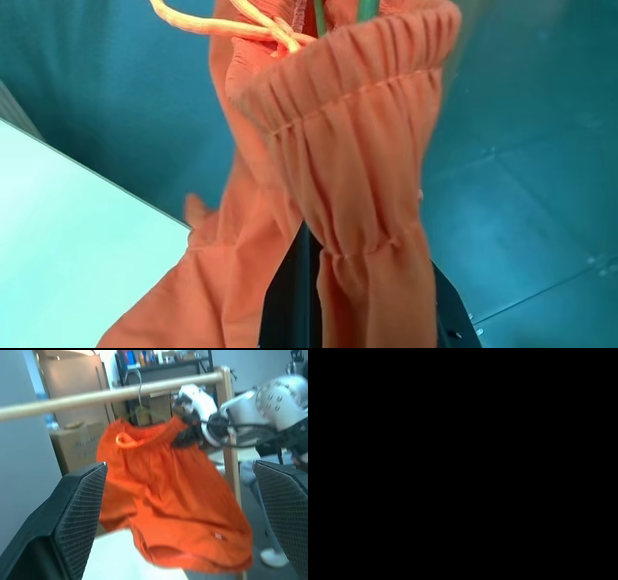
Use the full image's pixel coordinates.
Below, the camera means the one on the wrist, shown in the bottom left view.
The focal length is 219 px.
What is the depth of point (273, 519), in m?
0.088
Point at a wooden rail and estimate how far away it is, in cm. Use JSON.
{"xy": [97, 398], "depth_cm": 47.3}
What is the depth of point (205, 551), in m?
0.365
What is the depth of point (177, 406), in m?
0.415
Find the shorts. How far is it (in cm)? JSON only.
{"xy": [172, 497], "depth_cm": 45.7}
